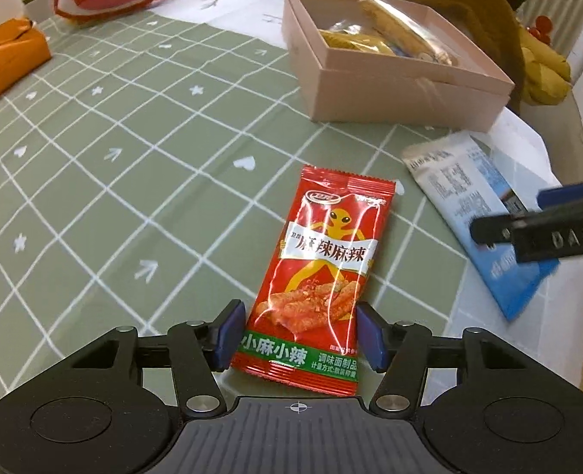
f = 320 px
Which one is less deep in the scene, the surface at (345, 22) or the surface at (403, 243)?
Answer:
the surface at (403, 243)
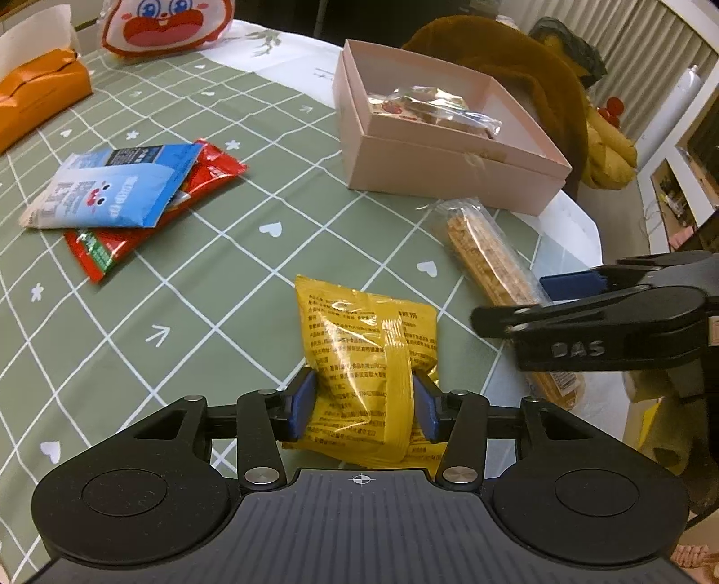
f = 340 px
Which one is less deep in the scene, the surface at (581, 307) or the surface at (430, 144)?
Answer:
the surface at (581, 307)
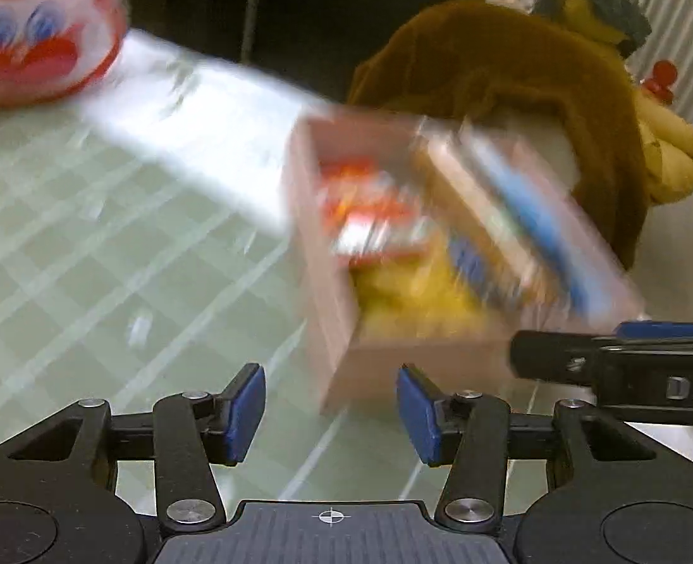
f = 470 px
Which one is less deep in the scene, the surface at (305, 117) or the surface at (531, 524)?
Answer:
the surface at (531, 524)
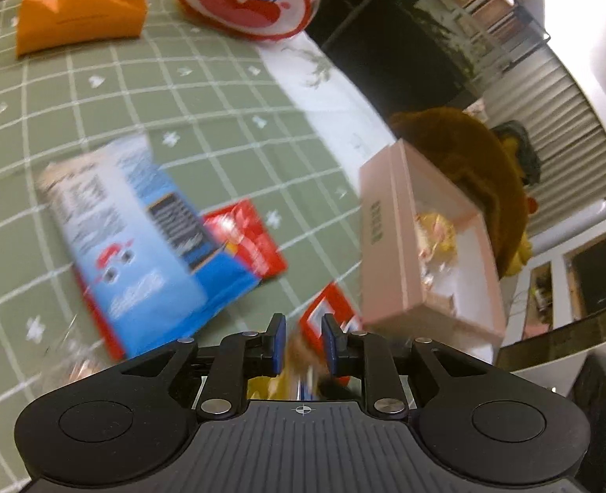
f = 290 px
Which one is less deep in the scene, the surface at (300, 434) or the surface at (303, 268)?
Answer:
the surface at (300, 434)
